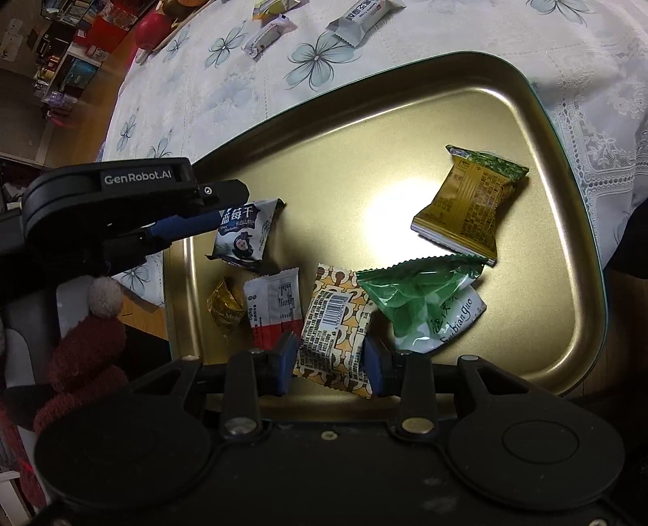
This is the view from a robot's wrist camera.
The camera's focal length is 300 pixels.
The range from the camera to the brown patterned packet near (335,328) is 140 millimeters.
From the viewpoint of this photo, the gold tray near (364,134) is 203 millimeters away.
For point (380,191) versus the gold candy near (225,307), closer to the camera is point (380,191).
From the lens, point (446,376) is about 86 millimeters away.
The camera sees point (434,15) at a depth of 189 millimeters.
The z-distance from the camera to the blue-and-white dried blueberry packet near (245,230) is 210 millimeters.
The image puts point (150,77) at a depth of 409 millimeters.
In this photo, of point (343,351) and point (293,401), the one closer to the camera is point (343,351).
